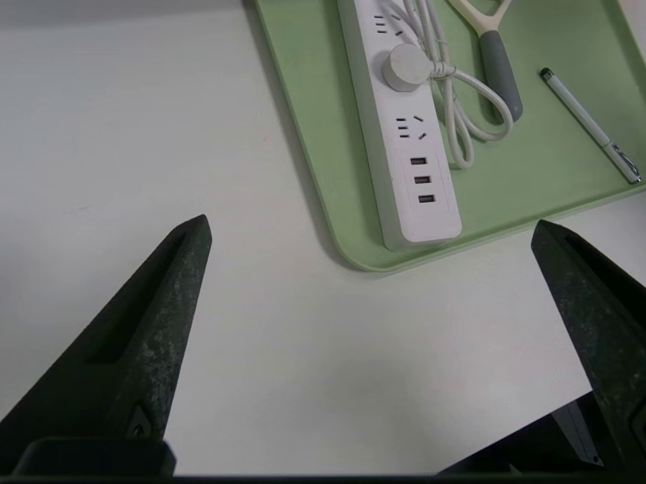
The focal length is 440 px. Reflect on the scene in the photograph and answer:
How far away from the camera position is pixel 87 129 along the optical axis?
11.00 inches

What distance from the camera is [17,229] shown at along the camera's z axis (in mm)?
256

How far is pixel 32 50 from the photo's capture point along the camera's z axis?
28.1 cm

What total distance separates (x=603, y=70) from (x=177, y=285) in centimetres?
48.8

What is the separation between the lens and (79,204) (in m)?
0.269

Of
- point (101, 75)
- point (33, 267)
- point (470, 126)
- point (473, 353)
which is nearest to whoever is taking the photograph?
point (33, 267)

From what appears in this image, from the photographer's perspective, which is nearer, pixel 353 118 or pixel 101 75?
pixel 101 75

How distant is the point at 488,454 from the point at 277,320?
0.182 m

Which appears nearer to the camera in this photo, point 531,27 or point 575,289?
point 575,289

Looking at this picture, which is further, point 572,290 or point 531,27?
point 531,27

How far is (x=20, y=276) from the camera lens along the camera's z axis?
0.825ft

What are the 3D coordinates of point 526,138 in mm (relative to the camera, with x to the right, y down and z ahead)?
(180, -92, 376)

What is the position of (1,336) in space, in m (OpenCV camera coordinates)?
(-0.177, 0.052, 0.243)

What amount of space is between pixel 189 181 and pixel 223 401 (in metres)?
0.143

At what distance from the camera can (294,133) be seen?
31.9 centimetres

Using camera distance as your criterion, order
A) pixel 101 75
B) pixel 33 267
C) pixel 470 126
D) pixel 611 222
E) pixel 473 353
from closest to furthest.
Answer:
1. pixel 33 267
2. pixel 101 75
3. pixel 473 353
4. pixel 470 126
5. pixel 611 222

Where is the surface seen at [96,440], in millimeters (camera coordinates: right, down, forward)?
(-32, 28, 62)

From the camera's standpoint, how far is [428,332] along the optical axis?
31.3 centimetres

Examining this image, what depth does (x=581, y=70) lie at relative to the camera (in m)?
0.415

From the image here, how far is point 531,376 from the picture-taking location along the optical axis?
1.077 feet

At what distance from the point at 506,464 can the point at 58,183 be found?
1.184ft

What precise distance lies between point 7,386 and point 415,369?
0.246 metres

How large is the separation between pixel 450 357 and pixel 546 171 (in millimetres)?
189
